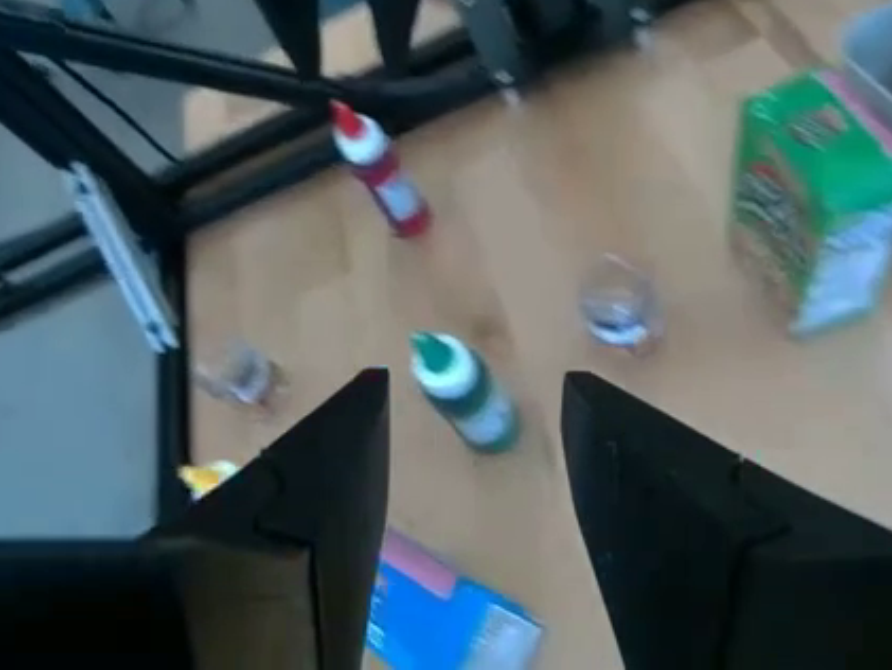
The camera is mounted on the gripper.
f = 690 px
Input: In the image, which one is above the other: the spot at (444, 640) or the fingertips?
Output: In the image, the fingertips are above the spot at (444, 640).
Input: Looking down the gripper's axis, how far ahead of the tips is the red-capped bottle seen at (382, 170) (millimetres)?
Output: The red-capped bottle seen at (382, 170) is 347 mm ahead.
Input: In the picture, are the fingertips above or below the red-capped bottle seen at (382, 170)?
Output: In the picture, the fingertips are below the red-capped bottle seen at (382, 170).
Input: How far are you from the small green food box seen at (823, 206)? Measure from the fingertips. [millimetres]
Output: About 233 mm from the small green food box seen at (823, 206).
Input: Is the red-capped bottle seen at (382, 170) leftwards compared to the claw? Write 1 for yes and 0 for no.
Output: 1
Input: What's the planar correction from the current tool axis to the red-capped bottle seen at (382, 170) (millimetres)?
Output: In the gripper frame, pointing the fingers straight at the red-capped bottle seen at (382, 170) calls for a shift of 35 mm left and 33 mm down.
